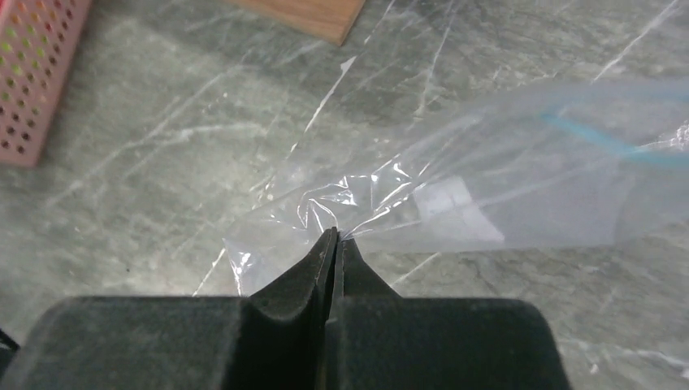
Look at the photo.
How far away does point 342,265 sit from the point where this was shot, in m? 0.102 meters
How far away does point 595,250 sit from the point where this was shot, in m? 0.319 meters
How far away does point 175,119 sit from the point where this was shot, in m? 0.383 meters
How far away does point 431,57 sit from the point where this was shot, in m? 0.373 meters
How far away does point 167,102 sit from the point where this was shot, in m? 0.388 meters
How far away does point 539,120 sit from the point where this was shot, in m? 0.349 meters
